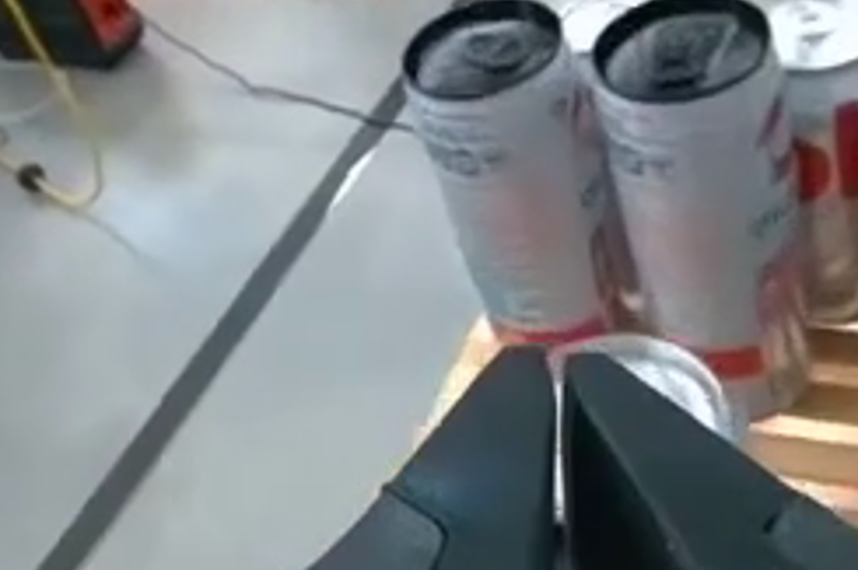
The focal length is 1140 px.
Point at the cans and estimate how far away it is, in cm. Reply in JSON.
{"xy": [702, 190], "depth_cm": 33.8}
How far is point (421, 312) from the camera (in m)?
1.972
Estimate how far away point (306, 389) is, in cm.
190.6
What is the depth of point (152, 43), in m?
3.004
